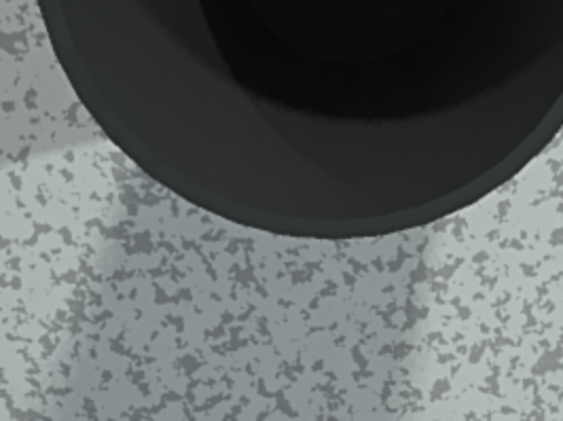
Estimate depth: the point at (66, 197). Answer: 265 millimeters.
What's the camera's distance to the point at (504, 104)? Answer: 169 millimeters.
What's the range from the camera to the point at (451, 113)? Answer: 186 millimeters.
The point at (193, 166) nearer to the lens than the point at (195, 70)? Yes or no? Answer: Yes.
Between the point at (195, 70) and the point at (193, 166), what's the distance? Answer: 35 millimeters.
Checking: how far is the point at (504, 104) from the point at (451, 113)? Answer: 18 millimeters.
